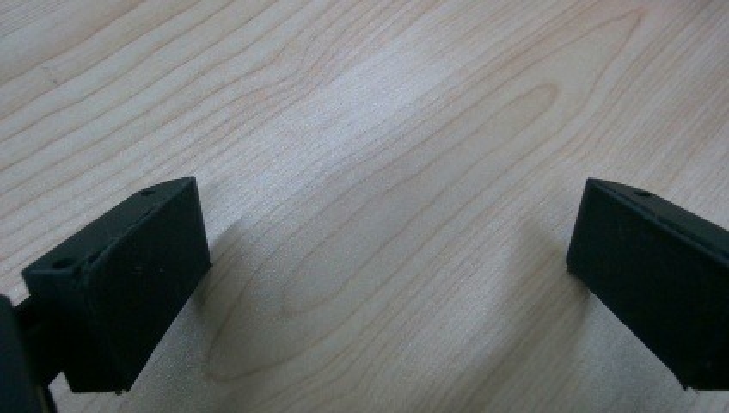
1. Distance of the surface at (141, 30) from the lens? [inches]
4.8 in
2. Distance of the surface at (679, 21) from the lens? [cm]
12.8 cm
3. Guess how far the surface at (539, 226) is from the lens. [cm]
10.0 cm
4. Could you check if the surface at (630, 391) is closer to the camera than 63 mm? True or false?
False
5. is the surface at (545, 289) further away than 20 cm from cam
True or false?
False
